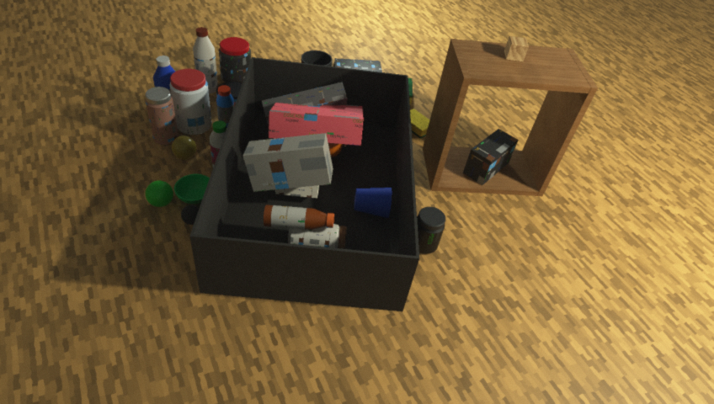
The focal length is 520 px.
- Is the point at column 247, row 226 out past 700 mm from the camera? Yes or no?
- Yes
- Is the point at column 211, row 26 nearer to the point the photo was taken from than the jar at pixel column 429, row 229? Yes or no?
- No
- Please tell me the depth of the box at pixel column 289, row 162 as seen from the camera. [millimetres]
- It's 1088 mm away.
- Compared with the point at column 189, row 208, is the point at column 650, row 116 farther from the camera? Yes or no?
- Yes
- The box at pixel column 289, row 162 is how far from the jar at pixel column 429, row 229 (millimetres)?
- Around 324 mm, point to point.
- Which is at a greater distance from the camera, the point at column 472, row 82 or the point at column 257, row 121?
- The farther one is the point at column 257, row 121.
- From the camera, how far is the point at column 198, row 55 (millimetres)?
- Somewhere near 1392 mm.
